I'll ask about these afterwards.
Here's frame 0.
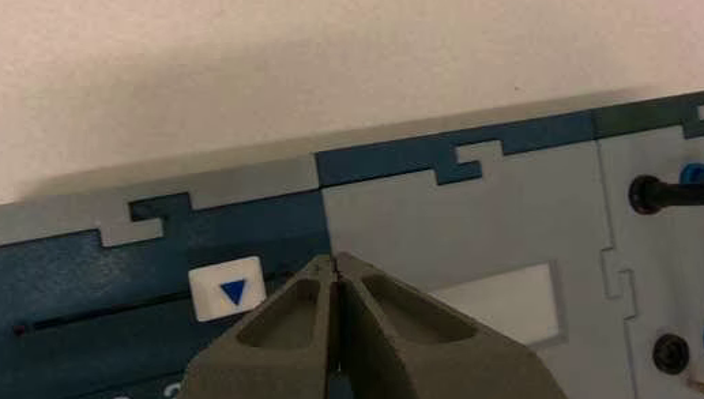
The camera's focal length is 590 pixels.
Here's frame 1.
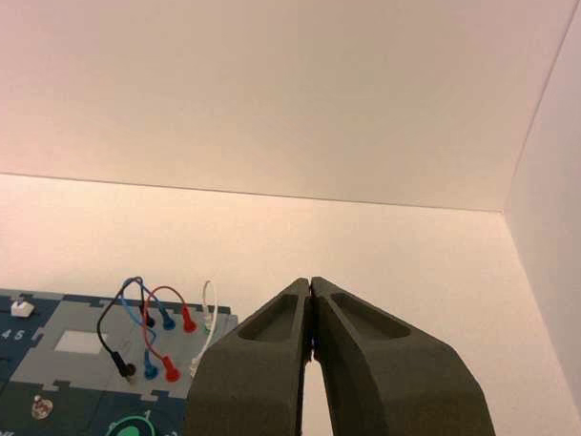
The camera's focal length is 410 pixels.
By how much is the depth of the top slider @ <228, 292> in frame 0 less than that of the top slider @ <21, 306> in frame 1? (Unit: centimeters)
28.9 cm.
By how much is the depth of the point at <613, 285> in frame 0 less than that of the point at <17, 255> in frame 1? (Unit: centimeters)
44.3 cm.
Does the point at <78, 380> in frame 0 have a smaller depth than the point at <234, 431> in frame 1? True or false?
False.
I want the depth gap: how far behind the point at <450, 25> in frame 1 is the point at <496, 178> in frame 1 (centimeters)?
13.1 cm.
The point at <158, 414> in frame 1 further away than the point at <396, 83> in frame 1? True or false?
False.
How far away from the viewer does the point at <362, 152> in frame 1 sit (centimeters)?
68.3 cm.
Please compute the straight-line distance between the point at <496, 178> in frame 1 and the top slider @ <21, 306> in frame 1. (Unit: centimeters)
70.5 cm.
